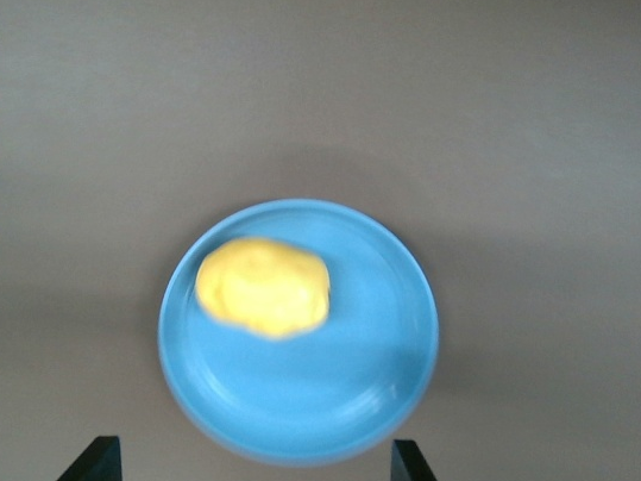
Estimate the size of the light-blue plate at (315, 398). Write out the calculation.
Physical size ≈ 19.8 cm
Edges: (158, 332), (437, 332)
Apparent size = 437 − 158 = 279 px
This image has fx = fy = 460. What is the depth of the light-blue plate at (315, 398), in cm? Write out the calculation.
Depth = focal length × physical size ÷ apparent size = 460 × 19.8 ÷ 279 = 32.6 cm
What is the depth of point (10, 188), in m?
0.33
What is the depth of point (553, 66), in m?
0.30
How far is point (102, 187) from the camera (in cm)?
32.5
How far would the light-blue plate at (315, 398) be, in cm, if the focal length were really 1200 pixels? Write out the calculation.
Depth = focal length × physical size ÷ apparent size = 1200 × 19.8 ÷ 279 = 85.2 cm
